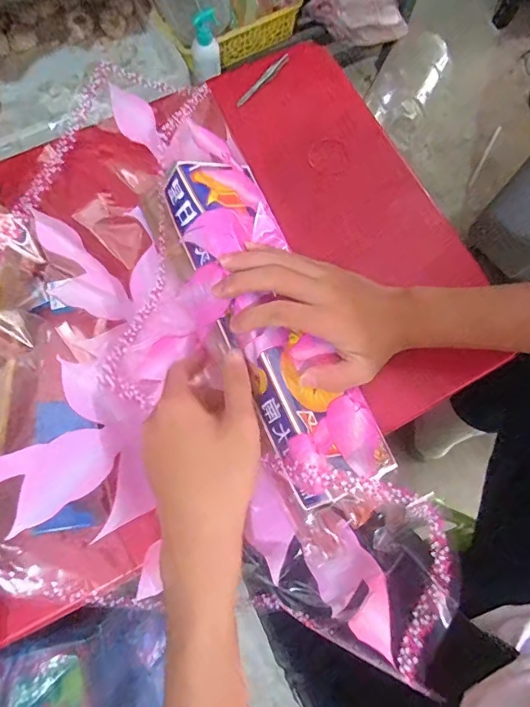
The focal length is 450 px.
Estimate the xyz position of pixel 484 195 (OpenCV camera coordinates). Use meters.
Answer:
(0.496, -0.356, 1.008)

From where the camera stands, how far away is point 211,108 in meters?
0.46

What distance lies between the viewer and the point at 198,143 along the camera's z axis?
42.4 cm

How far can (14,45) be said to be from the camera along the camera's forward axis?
3.005ft

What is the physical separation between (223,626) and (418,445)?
68.6 centimetres

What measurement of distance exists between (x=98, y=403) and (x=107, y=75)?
1.205ft

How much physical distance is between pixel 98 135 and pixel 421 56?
906mm

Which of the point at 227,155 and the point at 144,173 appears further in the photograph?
the point at 144,173

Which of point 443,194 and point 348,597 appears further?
point 443,194

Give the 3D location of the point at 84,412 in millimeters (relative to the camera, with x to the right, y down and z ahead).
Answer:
(-150, 49, 371)

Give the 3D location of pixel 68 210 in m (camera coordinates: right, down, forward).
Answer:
(-0.194, -0.142, 0.441)

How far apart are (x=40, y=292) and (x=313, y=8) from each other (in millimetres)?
964

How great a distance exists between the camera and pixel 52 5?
92.7 cm

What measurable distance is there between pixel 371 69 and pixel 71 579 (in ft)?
4.05

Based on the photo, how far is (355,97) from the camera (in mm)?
505

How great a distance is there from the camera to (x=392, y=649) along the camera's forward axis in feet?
1.00

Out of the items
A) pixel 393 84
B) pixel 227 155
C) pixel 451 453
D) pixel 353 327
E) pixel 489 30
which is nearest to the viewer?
pixel 353 327

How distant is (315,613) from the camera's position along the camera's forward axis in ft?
1.30

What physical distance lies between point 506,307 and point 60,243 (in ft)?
1.31

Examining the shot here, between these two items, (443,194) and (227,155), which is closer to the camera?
(227,155)

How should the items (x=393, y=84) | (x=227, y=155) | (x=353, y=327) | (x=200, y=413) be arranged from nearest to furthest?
(x=200, y=413) < (x=353, y=327) < (x=227, y=155) < (x=393, y=84)

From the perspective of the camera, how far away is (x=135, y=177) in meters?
0.47

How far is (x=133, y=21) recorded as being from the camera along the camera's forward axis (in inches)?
36.92
